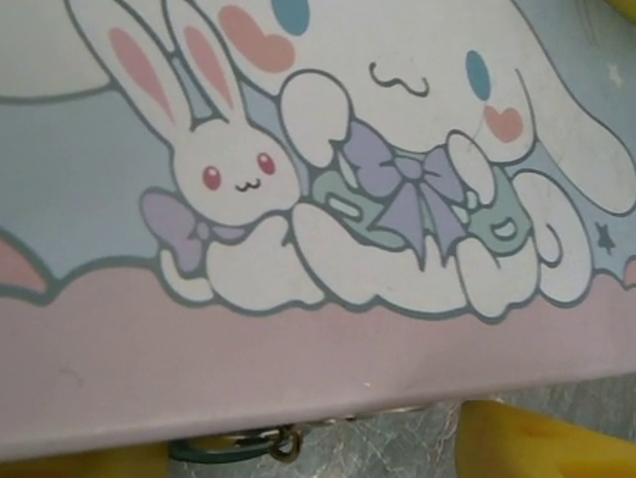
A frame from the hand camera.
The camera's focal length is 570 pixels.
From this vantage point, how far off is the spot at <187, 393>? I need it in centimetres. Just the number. 4.7
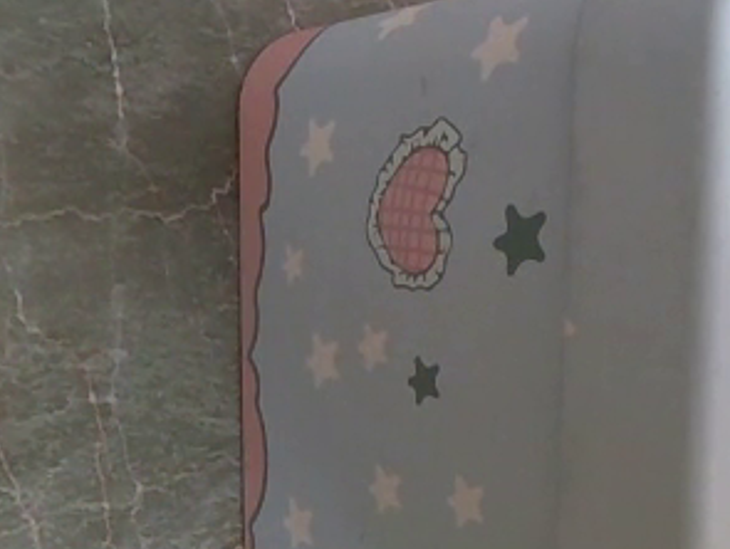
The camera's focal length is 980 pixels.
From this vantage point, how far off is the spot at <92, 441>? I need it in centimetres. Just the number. 12.3
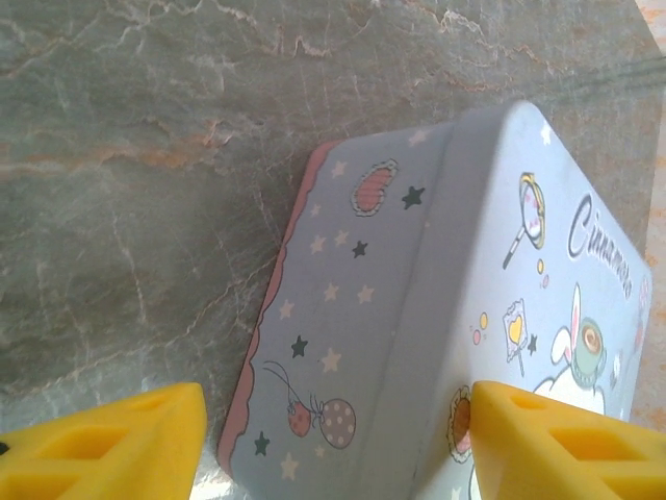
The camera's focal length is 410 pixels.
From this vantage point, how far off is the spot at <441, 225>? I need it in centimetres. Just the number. 9.4
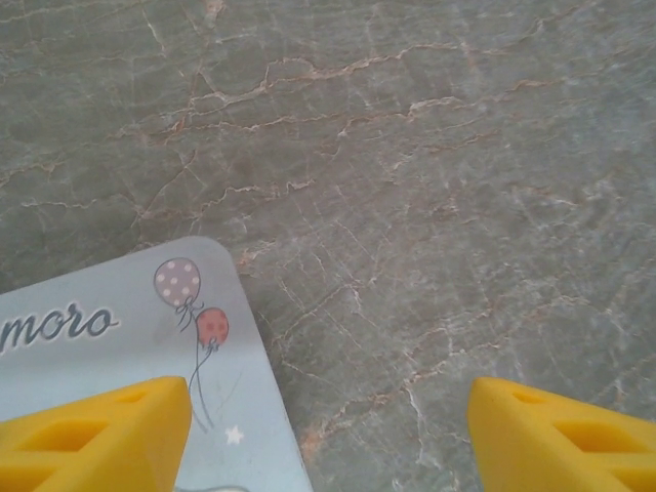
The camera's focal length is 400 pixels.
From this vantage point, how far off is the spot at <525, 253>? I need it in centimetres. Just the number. 25.4
